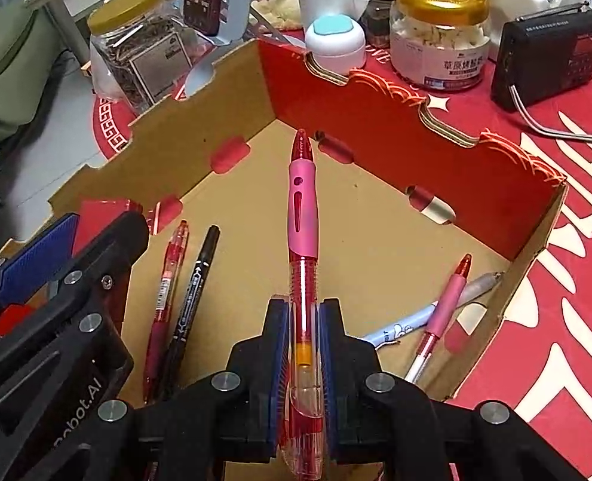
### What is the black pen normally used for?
It is used for writing.

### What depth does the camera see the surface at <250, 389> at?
Roughly 79 millimetres.

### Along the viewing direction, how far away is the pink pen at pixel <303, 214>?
It's about 131 millimetres away.

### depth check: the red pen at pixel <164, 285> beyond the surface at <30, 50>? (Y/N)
N

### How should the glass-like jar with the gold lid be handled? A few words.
Grip firmly, keep it upright

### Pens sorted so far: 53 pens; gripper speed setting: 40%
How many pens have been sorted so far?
So far, 53 pens have been sorted.

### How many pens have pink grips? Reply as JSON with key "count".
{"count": 2}

